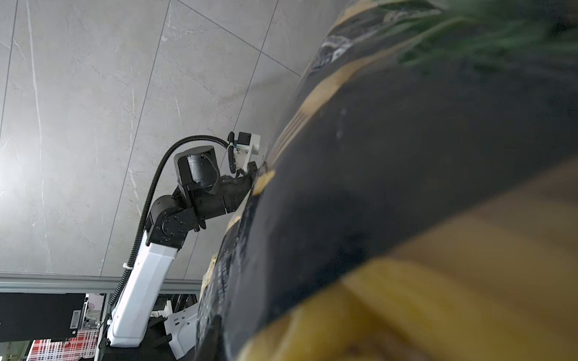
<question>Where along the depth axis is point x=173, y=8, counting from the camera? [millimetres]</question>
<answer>548 mm.</answer>
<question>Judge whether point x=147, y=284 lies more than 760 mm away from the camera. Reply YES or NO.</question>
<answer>NO.</answer>
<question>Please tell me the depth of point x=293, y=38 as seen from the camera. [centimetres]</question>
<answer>73 cm.</answer>
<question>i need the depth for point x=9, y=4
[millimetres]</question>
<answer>402 mm.</answer>
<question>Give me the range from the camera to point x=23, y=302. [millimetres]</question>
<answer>607 mm.</answer>
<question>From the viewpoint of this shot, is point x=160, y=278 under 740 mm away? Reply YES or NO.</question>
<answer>YES.</answer>
